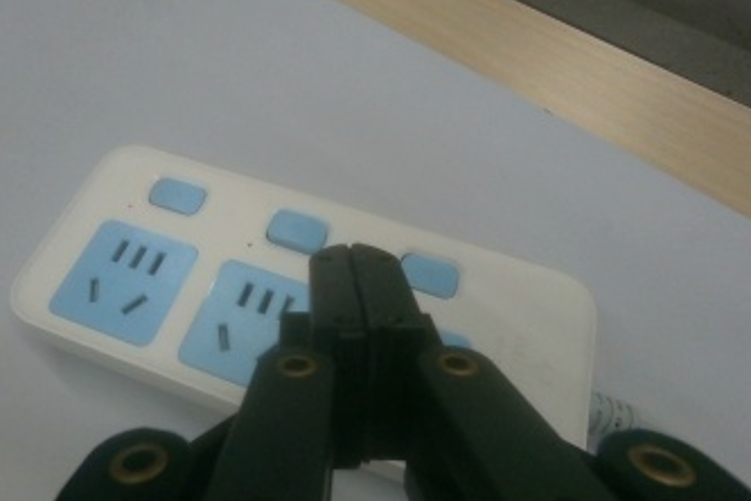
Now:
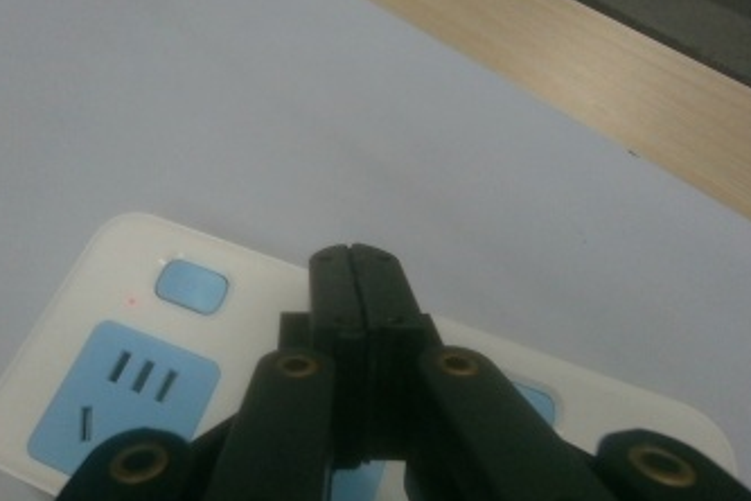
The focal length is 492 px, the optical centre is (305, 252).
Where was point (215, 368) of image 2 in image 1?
[195, 251]
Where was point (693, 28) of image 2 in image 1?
[663, 46]
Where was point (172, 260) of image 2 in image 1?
[162, 178]
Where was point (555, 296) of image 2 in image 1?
[480, 219]
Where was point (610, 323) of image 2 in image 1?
[524, 239]
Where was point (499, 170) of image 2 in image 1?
[436, 125]
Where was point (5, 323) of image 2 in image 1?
[26, 245]
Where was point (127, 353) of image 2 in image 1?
[126, 241]
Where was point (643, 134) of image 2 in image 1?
[567, 103]
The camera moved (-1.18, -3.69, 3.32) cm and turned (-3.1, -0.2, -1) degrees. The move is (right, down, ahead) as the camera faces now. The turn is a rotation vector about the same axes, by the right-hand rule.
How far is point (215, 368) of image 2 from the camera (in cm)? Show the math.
Same point in image 1: (195, 251)
Lens distortion: small
With the camera's turn undone = (195, 251) rotated by (3.1, 0.2, 1) degrees = (197, 222)
Disparity in y = 222 - 368 = -146 px
Pixels from centre = 222 - 252 = -30 px
Depth = (focal length * move down - pixels from centre * move ahead) / disparity = (492 * (-3.69) - (-30) * 3.32) / (-146) = (-1815.48 - (-99.6)) / (-146) = -1715.88 / (-146) = 11.8 cm
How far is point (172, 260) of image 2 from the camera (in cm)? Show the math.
Same point in image 1: (162, 178)
Lens distortion: small
With the camera's turn undone = (162, 178) rotated by (3.1, 0.2, 1) degrees = (164, 148)
Disparity in y = 148 - 260 = -112 px
Pixels from centre = 148 - 252 = -104 px
Depth = (focal length * move down - pixels from centre * move ahead) / disparity = (492 * (-3.69) - (-104) * 3.32) / (-112) = (-1815.48 - (-345.28)) / (-112) = -1470.2 / (-112) = 13.1 cm
